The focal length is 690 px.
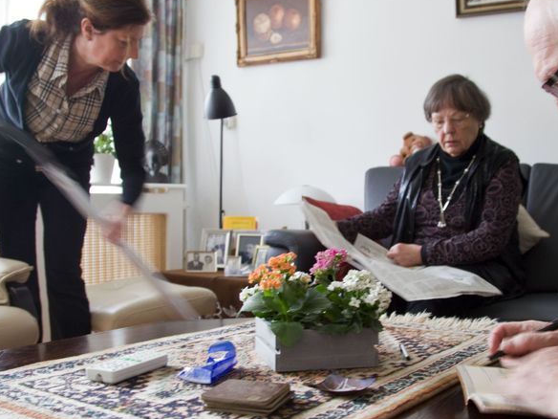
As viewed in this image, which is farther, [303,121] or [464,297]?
[303,121]

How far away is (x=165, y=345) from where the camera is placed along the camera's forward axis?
128cm

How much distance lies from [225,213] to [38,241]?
114 centimetres

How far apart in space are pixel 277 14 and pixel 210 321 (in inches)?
96.3

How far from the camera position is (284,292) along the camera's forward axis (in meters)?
1.06

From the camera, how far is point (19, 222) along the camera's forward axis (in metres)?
2.18

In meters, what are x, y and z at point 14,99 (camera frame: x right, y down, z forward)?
(-0.74, -0.31, 2.07)

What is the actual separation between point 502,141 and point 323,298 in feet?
7.29

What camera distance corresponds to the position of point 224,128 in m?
3.92

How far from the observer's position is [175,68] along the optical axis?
394 centimetres

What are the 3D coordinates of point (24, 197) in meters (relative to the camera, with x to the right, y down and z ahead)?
(-0.75, -0.03, 2.17)

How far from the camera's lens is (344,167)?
11.4 feet

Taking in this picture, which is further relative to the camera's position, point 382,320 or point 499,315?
point 499,315

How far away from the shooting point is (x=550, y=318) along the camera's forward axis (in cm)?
194

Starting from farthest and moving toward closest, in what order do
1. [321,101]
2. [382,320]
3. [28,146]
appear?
[321,101]
[28,146]
[382,320]

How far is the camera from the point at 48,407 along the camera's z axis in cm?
89

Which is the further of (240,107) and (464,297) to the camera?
(240,107)

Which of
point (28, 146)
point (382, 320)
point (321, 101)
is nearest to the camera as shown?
point (382, 320)

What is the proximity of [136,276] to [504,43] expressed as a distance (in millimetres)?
1918

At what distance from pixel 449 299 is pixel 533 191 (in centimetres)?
77

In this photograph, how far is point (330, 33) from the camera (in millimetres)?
3520

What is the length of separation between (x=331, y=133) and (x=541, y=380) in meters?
2.85

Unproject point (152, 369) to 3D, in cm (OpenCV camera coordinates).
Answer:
(-19, 24, 107)
